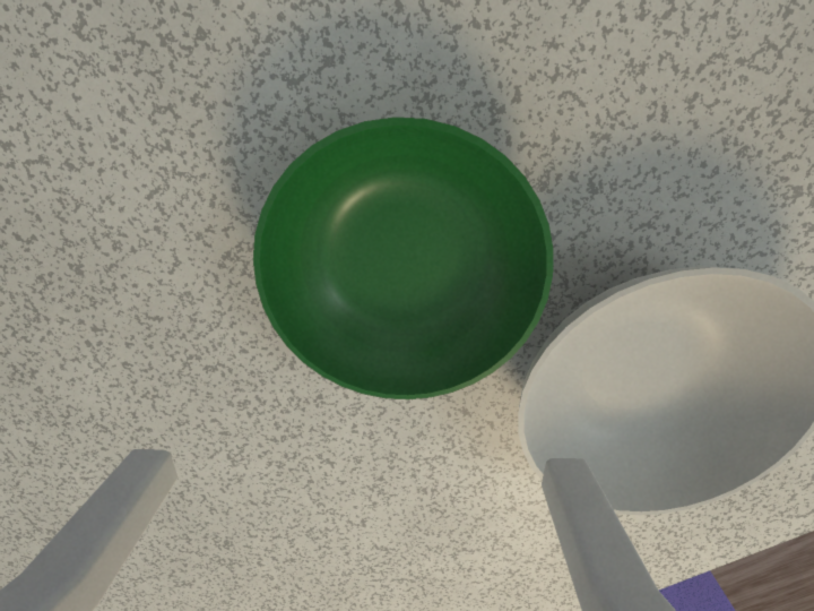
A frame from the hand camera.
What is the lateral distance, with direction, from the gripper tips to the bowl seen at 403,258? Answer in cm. Right 0.6 cm
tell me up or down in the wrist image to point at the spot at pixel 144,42 Up
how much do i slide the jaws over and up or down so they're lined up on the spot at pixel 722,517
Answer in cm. Right 24.1 cm, down 20.2 cm
